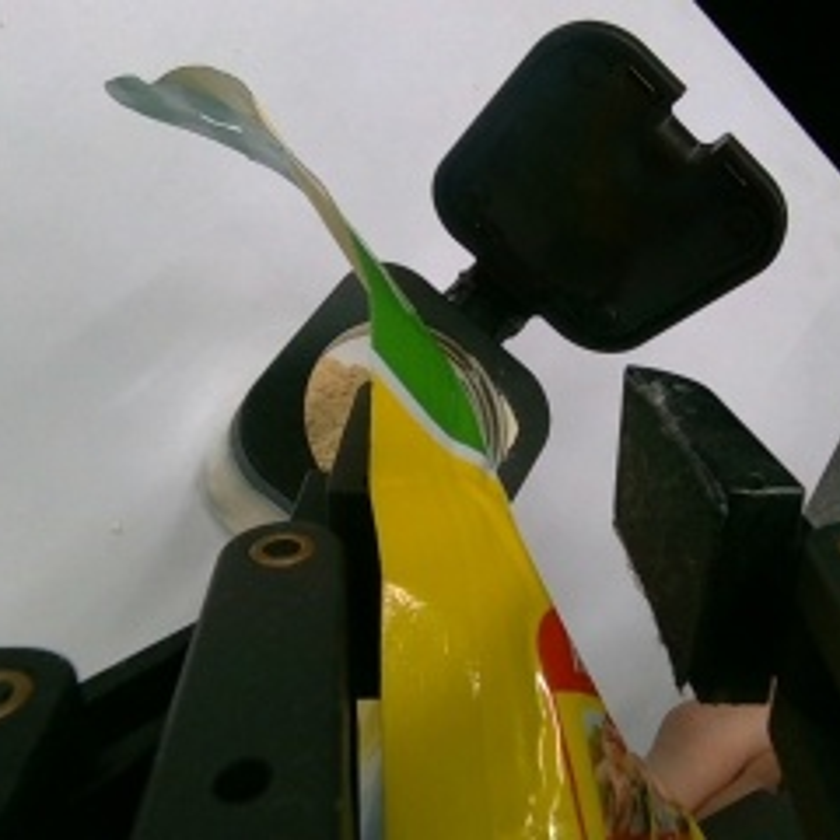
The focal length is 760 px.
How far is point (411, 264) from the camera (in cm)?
31.1
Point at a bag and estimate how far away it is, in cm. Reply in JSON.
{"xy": [463, 614], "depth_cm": 8.0}
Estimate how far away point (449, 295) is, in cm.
22.3
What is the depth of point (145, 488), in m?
0.25
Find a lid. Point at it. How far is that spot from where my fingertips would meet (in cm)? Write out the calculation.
Where the fingertips would meet: at (519, 433), depth ≈ 11.2 cm
Lid: at (610, 176), depth ≈ 17.8 cm
Ahead = object depth - fingertip depth = 17.8 - 11.2 = 6.6 cm
Right of the fingertips ≈ 2.7 cm
Down from the fingertips ≈ -5.9 cm
Distance = √(ahead² + right² + down²) = √(6.6² + 2.7² + (-5.9)²) = 9.3 cm
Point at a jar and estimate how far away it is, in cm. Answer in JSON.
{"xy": [278, 393], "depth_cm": 19.2}
